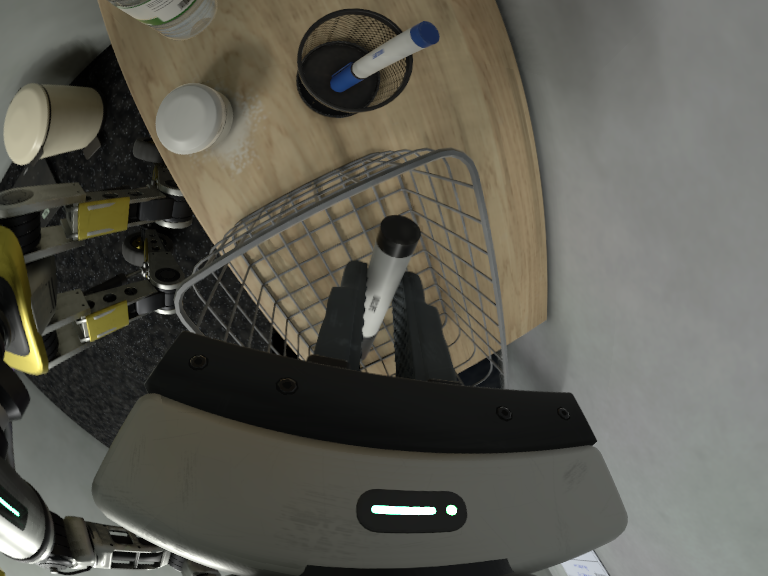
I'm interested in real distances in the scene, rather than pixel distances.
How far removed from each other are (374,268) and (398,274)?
11mm

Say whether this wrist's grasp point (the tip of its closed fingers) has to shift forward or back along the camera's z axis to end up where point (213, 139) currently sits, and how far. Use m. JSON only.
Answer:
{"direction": "forward", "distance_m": 0.043}

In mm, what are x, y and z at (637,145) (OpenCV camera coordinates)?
(245, -138, 187)

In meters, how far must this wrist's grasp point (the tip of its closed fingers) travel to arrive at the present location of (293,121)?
0.207

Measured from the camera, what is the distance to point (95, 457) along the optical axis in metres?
1.182

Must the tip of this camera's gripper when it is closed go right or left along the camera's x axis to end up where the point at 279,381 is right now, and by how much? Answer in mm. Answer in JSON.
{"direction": "left", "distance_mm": 20}

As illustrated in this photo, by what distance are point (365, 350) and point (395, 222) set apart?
0.359ft

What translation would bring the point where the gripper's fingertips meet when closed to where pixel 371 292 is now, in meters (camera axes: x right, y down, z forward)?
(-0.004, 0.005, -0.009)

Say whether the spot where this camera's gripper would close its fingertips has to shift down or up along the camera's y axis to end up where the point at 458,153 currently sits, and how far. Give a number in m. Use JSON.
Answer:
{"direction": "up", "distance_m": 0.079}

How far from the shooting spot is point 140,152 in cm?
60.8

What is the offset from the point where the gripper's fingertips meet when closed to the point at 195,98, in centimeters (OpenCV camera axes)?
(-14.5, -14.5, 1.1)

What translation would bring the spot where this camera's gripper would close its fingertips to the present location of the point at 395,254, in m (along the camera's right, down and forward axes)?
(0.006, -0.011, -0.035)

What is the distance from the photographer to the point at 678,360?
0.222m

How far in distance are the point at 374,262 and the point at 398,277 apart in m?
0.013

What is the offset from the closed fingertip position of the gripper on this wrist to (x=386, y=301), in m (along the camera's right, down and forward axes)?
(0.003, 0.010, -0.003)

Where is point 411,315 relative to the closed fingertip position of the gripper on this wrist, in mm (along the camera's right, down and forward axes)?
(13, 13, -38)

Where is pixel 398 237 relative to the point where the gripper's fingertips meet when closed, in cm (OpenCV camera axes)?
(0.8, -1.7, -3.8)

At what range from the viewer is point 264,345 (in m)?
1.317

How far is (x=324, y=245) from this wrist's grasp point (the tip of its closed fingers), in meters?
0.190

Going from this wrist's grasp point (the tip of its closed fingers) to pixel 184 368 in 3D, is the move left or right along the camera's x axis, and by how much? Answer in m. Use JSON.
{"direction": "left", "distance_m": 0.040}
